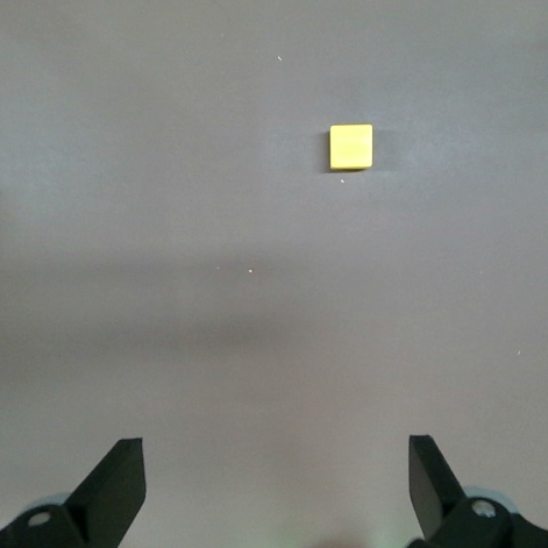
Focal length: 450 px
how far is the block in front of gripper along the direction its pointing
16 inches.

